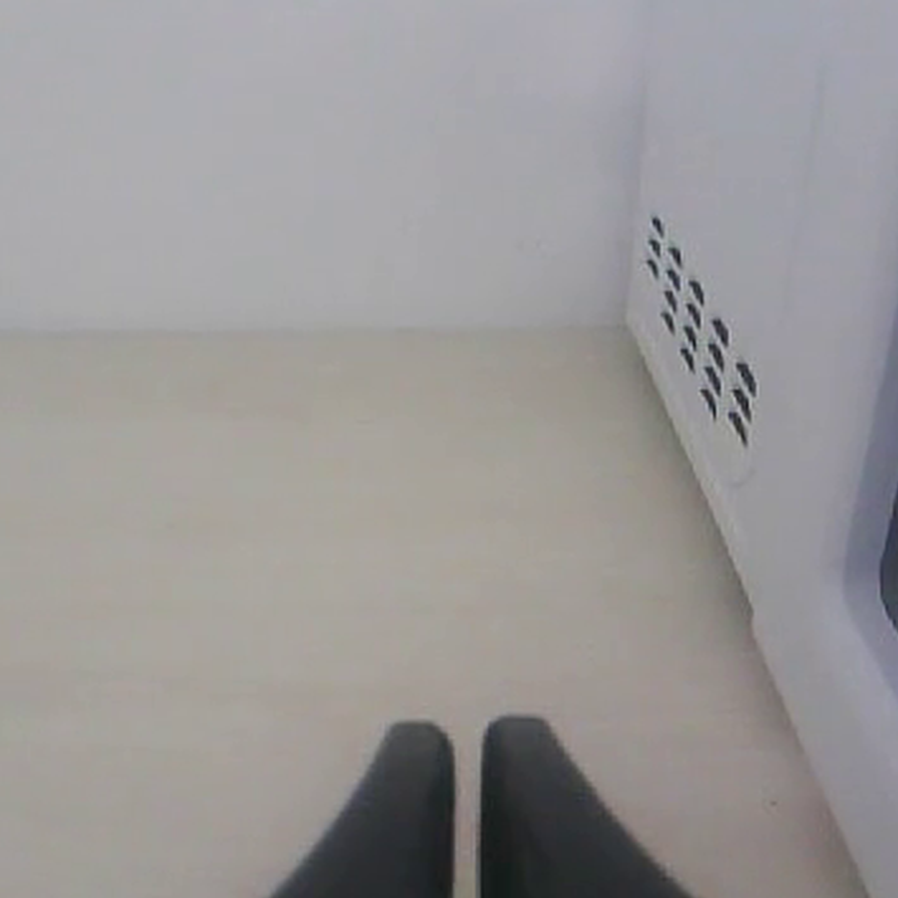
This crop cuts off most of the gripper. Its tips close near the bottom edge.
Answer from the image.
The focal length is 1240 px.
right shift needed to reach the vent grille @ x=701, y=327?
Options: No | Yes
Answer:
Yes
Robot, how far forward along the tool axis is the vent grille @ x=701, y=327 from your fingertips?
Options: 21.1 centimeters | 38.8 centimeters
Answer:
38.8 centimeters
